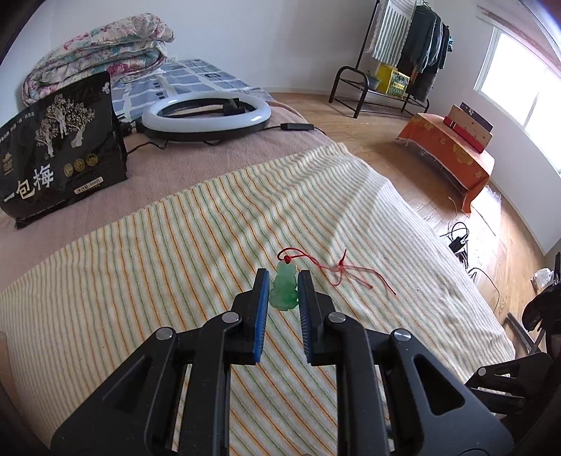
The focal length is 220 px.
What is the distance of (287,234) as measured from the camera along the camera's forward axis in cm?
21.9

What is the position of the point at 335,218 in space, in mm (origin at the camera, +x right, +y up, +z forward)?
(62, 4, 244)

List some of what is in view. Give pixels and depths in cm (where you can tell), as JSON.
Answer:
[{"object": "round ring light", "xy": [207, 116]}, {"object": "folded quilt", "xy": [101, 56]}, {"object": "striped blanket", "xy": [175, 246], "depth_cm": 18.6}, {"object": "black bag", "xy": [59, 147]}, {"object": "green pendant", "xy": [285, 288], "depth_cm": 11.8}, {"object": "red string", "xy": [336, 270]}]

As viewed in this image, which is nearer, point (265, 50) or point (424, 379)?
point (424, 379)

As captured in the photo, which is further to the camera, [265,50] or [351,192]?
[265,50]

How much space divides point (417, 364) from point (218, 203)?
8.85 inches

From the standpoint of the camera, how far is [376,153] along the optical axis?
1163 mm

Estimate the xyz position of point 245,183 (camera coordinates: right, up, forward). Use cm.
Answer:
(-4.4, 4.7, 25.9)

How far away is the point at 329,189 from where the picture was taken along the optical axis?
0.912ft

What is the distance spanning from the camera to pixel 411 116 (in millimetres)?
2239

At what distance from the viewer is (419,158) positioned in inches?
51.55

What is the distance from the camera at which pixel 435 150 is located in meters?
1.14

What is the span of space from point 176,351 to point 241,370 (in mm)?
90

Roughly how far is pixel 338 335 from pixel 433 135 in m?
1.57

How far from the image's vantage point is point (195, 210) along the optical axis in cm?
21.7

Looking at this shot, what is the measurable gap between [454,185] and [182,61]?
1.97m

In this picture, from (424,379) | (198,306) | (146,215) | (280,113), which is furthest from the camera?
(280,113)

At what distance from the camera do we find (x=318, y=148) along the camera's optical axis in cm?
34.0
